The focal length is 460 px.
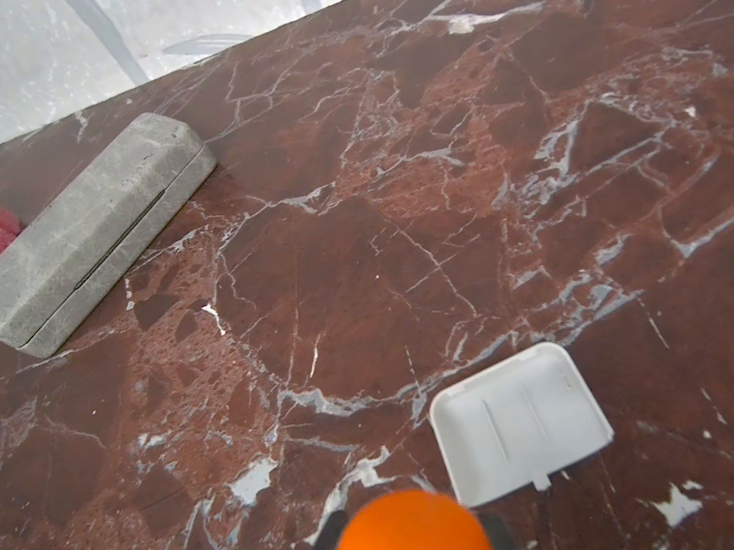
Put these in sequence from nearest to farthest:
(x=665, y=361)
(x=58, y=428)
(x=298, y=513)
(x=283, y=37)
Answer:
(x=665, y=361) < (x=298, y=513) < (x=58, y=428) < (x=283, y=37)

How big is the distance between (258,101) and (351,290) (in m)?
0.204

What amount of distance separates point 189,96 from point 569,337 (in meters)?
0.376

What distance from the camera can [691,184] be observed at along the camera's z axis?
0.606 ft

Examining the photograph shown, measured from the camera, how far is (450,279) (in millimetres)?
210

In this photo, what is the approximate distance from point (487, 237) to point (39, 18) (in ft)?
1.633

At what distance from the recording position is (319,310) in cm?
23.2

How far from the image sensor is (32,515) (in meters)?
0.237

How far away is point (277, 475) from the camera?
19.5cm

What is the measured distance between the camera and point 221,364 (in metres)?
0.239

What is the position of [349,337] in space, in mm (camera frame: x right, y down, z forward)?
(-7, 27, 216)

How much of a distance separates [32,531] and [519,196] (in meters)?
0.276

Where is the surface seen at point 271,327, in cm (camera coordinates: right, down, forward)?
(-4.7, 2.5, 23.8)

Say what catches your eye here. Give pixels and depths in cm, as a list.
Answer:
- cover (521, 425): 15.6 cm

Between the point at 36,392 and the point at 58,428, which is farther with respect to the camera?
the point at 36,392

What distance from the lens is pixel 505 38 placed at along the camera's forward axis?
0.287 meters

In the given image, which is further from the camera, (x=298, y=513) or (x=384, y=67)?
(x=384, y=67)

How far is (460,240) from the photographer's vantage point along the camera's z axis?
21.9 centimetres
